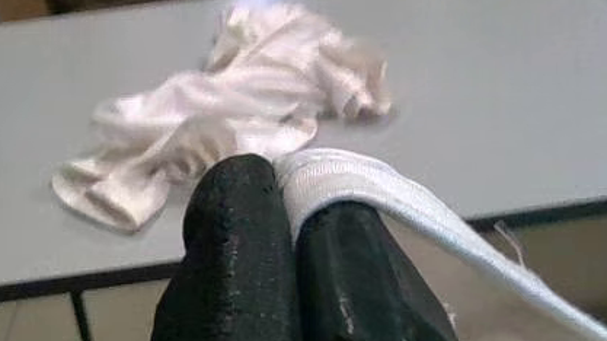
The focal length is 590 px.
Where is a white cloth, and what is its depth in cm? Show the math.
Pixel: (281, 69)
Endpoints: (52, 182), (352, 40)
Size in the image = √((352 - 52)² + (182 - 40)²) = 332 px
Actual size ≈ 29.9 cm
Distance = focal length × actual size / size in the image = 590 × 29.9 / 332 = 53.1 cm
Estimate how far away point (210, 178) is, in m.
0.087
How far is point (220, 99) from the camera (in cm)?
49.3
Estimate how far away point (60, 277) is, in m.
0.378
